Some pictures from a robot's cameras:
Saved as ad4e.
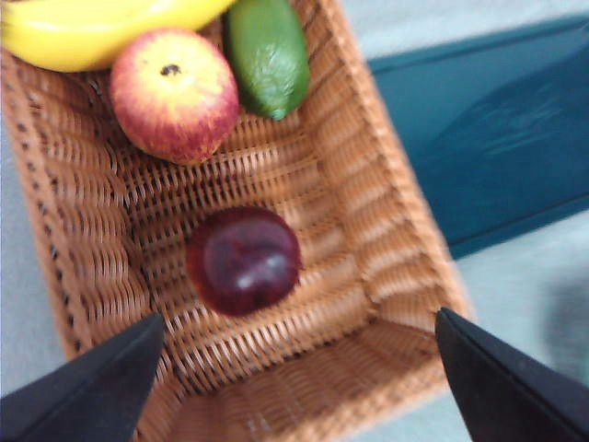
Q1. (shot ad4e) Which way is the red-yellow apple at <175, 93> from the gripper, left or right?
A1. Left.

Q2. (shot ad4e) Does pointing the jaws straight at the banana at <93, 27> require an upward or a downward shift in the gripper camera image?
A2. Up.

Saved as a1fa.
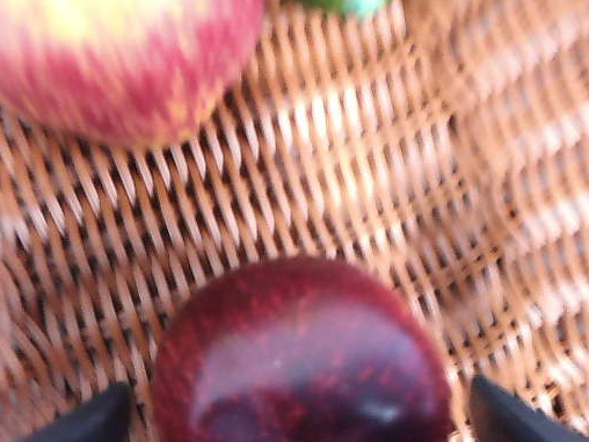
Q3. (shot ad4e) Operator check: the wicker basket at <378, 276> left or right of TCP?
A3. Right.

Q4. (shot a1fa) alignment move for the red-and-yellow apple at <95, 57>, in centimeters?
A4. 3.8 cm to the left and 7.3 cm up.

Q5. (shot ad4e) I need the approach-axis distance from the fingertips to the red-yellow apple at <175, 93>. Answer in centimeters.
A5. 11.9 cm.

